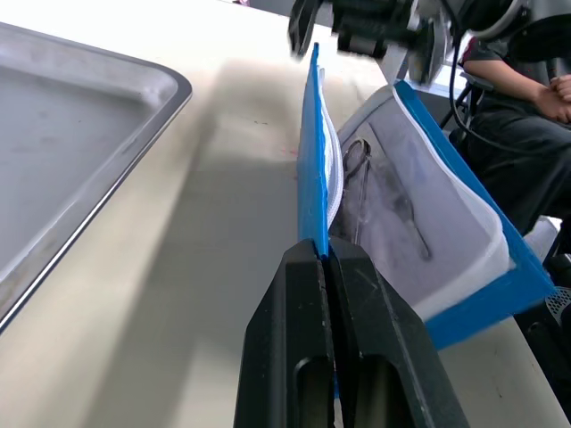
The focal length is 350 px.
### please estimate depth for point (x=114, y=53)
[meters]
about 0.278 metres

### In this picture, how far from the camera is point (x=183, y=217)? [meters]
about 0.202 metres

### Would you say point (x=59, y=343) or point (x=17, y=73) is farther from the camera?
point (x=17, y=73)

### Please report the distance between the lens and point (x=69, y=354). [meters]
about 0.131 metres

